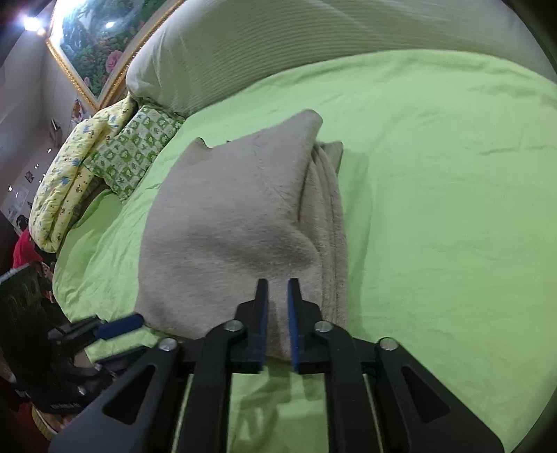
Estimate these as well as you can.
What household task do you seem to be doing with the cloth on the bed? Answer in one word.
Folding

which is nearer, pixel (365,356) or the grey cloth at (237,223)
pixel (365,356)

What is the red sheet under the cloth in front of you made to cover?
The sheet is green, covering a bed.

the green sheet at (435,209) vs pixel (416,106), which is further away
pixel (416,106)

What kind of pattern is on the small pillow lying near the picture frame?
Green and white print

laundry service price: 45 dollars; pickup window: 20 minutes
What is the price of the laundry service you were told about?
The laundry service costs 45 dollars.

